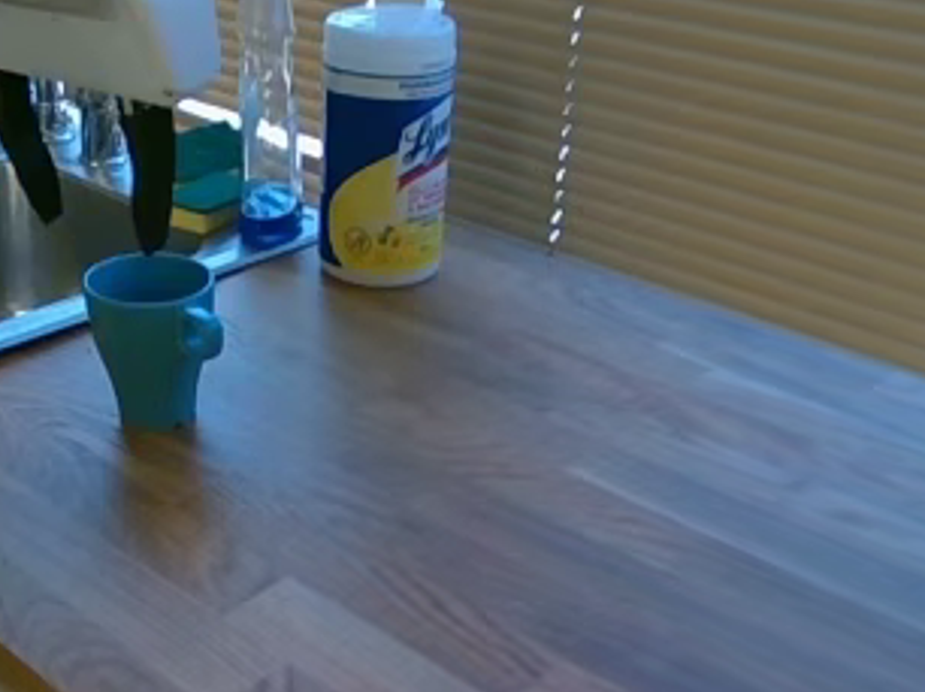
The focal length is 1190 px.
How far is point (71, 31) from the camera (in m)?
0.594
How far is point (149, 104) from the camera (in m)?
0.601
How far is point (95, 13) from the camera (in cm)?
57.6
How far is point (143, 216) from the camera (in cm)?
65.0
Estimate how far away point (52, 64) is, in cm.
61.7
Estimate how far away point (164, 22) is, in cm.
54.8
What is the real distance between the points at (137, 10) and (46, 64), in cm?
8.6
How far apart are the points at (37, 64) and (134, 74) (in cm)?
7.4
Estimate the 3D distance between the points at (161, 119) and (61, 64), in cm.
5.7
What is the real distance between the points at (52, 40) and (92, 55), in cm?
2.8
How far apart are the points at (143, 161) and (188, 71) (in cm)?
7.1
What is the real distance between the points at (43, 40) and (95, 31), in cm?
4.2
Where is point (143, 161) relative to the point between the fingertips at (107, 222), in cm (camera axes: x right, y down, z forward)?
3.0, -1.8, -6.9
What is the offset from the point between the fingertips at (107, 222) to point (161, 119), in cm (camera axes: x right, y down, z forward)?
4.0, -3.8, -7.6
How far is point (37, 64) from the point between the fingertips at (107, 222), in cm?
10.0
